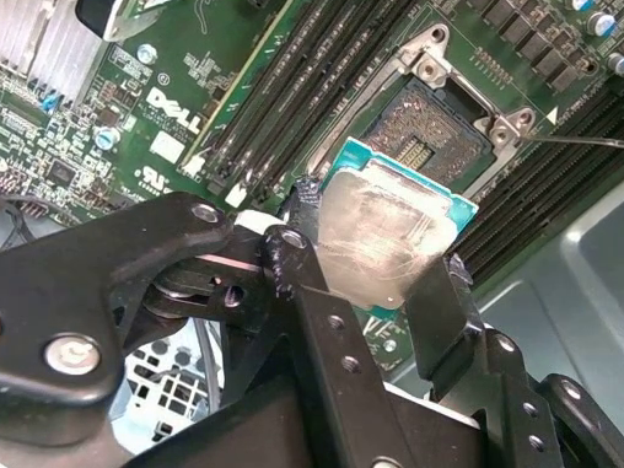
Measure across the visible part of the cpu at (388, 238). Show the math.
Actual span: about 3.8 cm
Endpoints: (320, 202), (429, 261)
Span in the image = sqrt((429 - 320)^2 + (261 - 202)^2) = 124 px
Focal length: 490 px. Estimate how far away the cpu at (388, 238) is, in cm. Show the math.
Depth = focal length * actual span / span in the image = 490 * 3.8 / 124 = 15.0 cm
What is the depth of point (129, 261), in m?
0.081
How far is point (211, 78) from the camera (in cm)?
21.3
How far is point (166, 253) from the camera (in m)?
0.090
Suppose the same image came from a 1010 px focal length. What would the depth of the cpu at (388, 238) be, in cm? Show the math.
Depth = focal length * actual span / span in the image = 1010 * 3.8 / 124 = 31.0 cm
